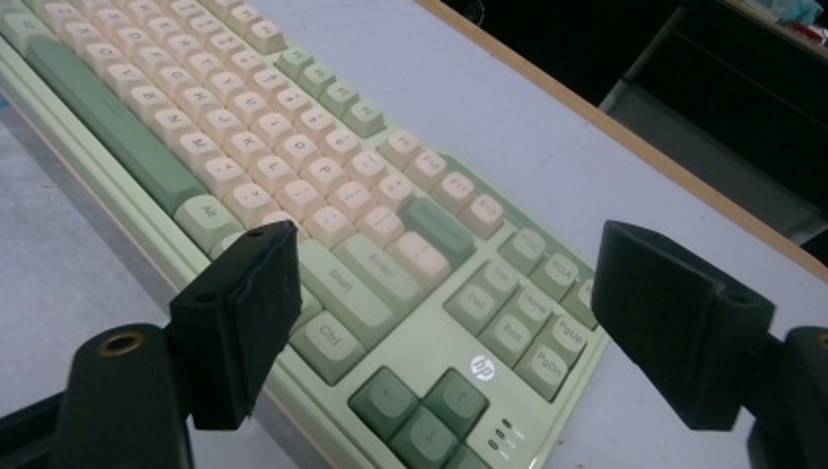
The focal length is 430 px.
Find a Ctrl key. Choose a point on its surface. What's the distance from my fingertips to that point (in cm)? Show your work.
Where the fingertips would meet: pixel (446, 259), depth ≈ 11.2 cm
Ctrl key: pixel (329, 346), depth ≈ 14.9 cm
Forward = object depth - fingertip depth = 14.9 - 11.2 = 3.7 cm
Right of the fingertips ≈ -3.8 cm
Down from the fingertips ≈ 3.3 cm
Straight-line distance = √(forward² + right² + down²) = √(3.7² + (-3.8)² + 3.3²) = 6.2 cm
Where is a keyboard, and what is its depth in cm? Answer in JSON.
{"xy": [217, 135], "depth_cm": 19.8}
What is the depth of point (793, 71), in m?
1.242
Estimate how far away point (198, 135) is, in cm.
19.1
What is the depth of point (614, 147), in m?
0.393
